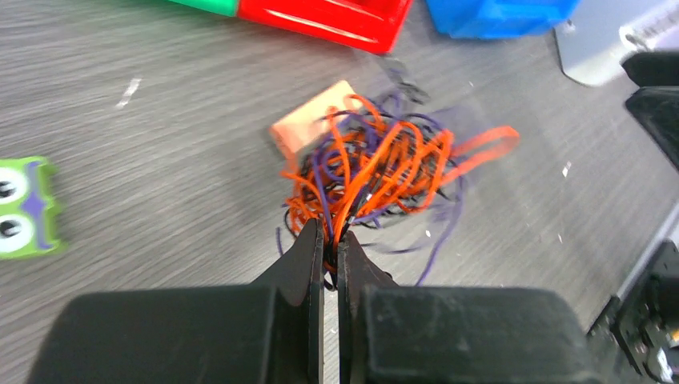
From the camera's viewpoint, is the spot at pixel (541, 159) closer in than the spot at pixel (97, 186)?
Answer: no
Which one is farther, camera-wise: the spot at pixel (462, 31) or the spot at pixel (636, 111)? Tell me briefly.
Answer: It's the spot at pixel (462, 31).
Estimate depth: the spot at pixel (668, 191). (Unit: mm) Tell me briefly.
Answer: Roughly 519 millimetres.
Range to the spot at pixel (246, 82) (mm)? Tell me briefly.
Answer: Depth: 246 millimetres.
Estimate the true distance between the spot at pixel (541, 159) and the spot at pixel (246, 82). (Unit: mm) Tell me briefly.
Answer: Somewhere around 331 millimetres.
Guess how far the spot at pixel (563, 325) is from the lens. (Unit: mm) Tell me briefly.
Answer: Approximately 32 millimetres.
